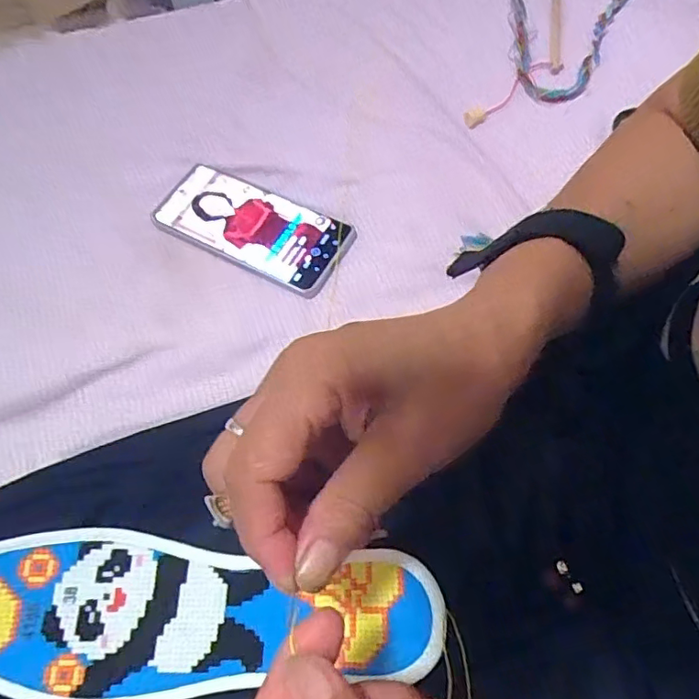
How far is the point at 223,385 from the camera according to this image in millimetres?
402

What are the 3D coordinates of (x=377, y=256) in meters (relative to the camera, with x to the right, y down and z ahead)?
(0.023, -0.076, 0.455)

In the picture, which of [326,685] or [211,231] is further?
[211,231]

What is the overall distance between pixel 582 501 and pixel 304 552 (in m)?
0.165

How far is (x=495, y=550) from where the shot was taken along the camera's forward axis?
28.3 cm

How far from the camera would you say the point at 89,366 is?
41.2cm

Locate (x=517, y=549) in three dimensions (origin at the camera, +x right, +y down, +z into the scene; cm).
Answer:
(8.5, 10.1, 28.1)

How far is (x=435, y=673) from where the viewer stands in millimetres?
239

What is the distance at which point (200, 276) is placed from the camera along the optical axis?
454 millimetres

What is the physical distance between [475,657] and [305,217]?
13.48 inches

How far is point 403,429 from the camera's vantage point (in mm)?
175

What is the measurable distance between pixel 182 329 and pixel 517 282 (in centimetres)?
29.2

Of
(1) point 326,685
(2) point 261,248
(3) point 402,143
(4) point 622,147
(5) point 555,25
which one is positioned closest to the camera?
(1) point 326,685

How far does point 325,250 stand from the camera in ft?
1.493

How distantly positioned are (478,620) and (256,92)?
0.522 m

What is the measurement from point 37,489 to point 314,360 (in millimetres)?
259

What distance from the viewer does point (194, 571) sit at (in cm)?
26.8

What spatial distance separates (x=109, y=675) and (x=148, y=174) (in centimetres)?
40.3

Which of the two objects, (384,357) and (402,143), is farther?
(402,143)

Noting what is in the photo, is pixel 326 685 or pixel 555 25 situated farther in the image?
pixel 555 25

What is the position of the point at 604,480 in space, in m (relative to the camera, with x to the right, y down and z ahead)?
(0.126, 0.065, 0.274)

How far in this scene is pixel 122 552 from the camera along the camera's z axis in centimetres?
27.0

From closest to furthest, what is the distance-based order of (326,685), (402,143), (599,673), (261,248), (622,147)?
(326,685)
(599,673)
(622,147)
(261,248)
(402,143)
